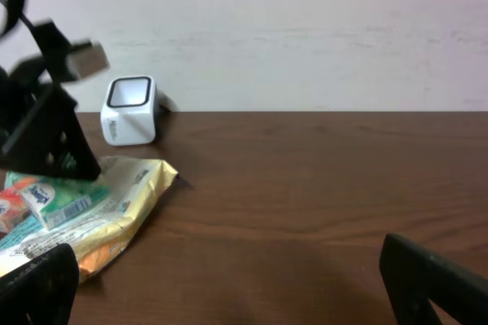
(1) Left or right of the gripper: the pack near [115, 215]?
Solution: Left
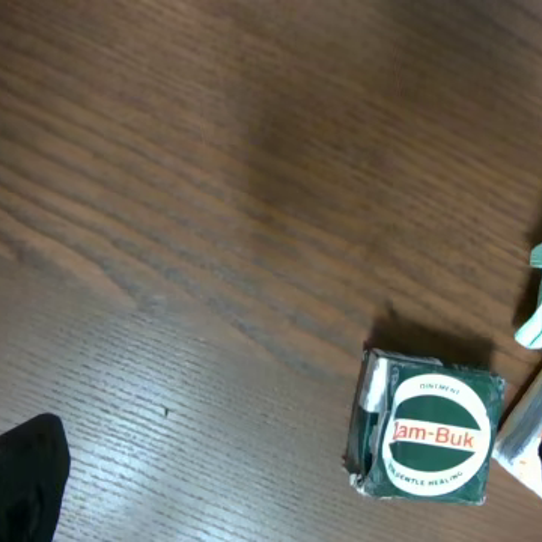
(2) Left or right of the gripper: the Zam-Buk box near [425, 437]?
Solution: Right
